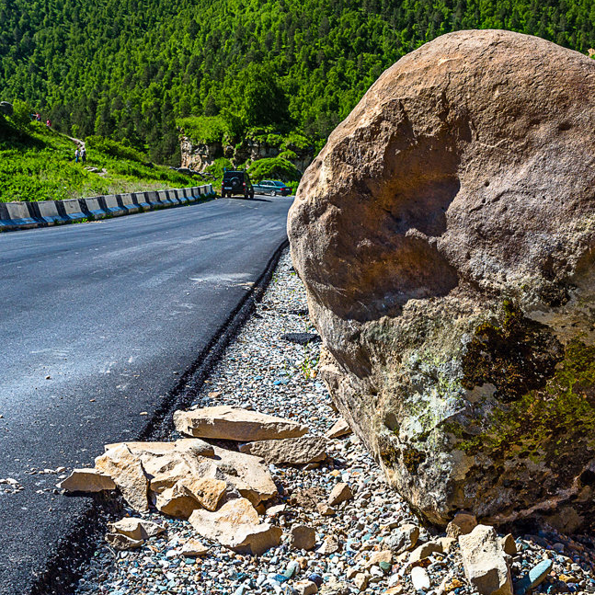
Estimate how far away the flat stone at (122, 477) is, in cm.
317.0
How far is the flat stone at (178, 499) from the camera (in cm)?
297.3
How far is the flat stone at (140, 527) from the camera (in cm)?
279.7
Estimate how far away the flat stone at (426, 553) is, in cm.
252.0
